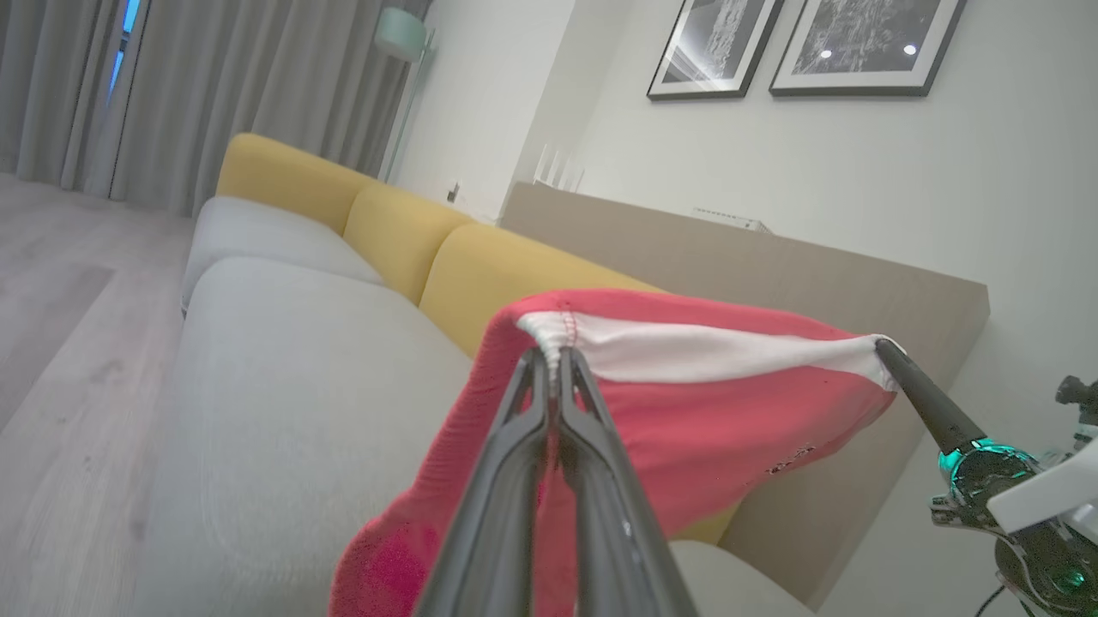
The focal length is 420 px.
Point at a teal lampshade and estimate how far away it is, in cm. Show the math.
Position in the image: (401, 31)
Endpoints: (377, 26), (424, 42)
Size in the image = sqrt((424 - 377)^2 + (42 - 26)^2) = 50 px
Physical size: about 28.3 cm
Distance = focal length * physical size / size in the image = 420 * 28.3 / 50 = 237.7 cm
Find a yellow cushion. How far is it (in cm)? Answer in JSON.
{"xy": [398, 224], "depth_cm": 173.9}
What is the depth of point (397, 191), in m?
2.036
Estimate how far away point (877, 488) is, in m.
0.726
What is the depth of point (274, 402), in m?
0.558
